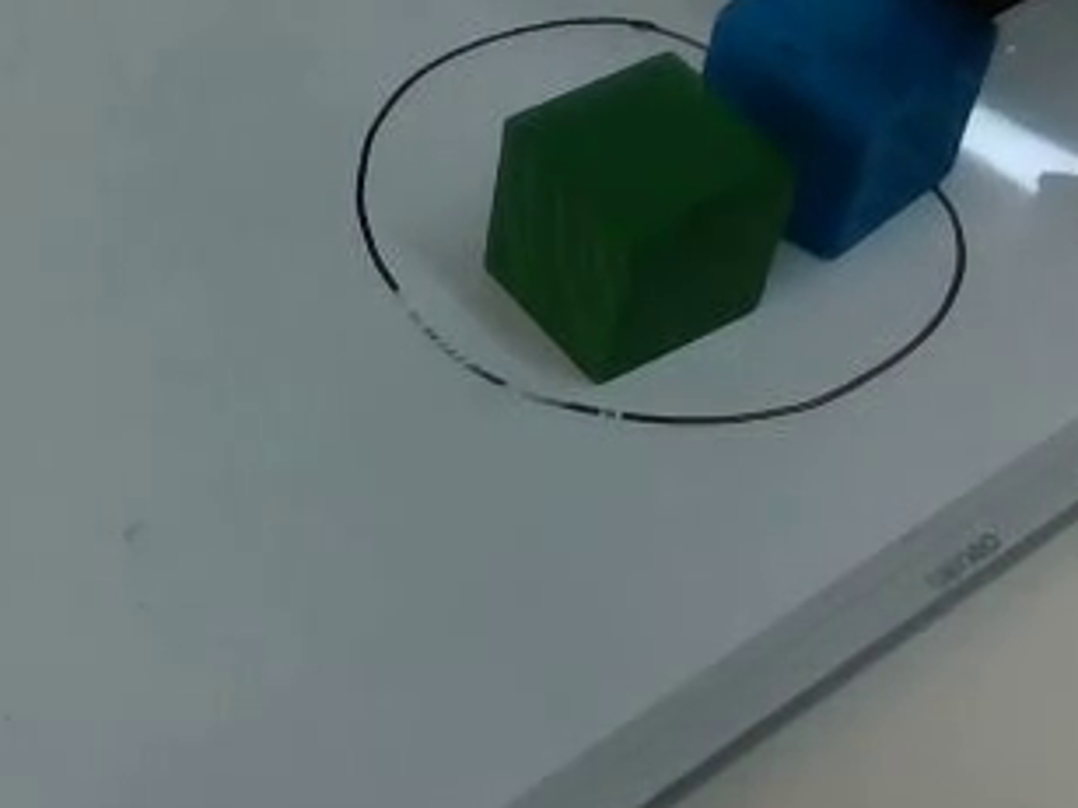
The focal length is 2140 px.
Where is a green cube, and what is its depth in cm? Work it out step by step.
Position in the image: (638, 197)
Endpoints: (493, 279), (777, 150)
Size in pixels = sqrt((777 - 493)**2 + (279 - 150)**2) = 312 px
Actual size ~ 7.4 cm
Depth = focal length * actual size / size in pixels = 2140 * 7.4 / 312 = 50.8 cm
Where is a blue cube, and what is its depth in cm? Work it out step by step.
Position in the image: (848, 57)
Endpoints: (772, 137), (973, 10)
Size in pixels = sqrt((973 - 772)**2 + (137 - 10)**2) = 238 px
Actual size ~ 5.9 cm
Depth = focal length * actual size / size in pixels = 2140 * 5.9 / 238 = 53.1 cm
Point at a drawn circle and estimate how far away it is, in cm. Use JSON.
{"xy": [621, 400], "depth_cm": 51.6}
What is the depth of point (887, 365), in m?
0.522
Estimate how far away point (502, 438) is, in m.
0.509
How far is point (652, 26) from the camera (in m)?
0.608
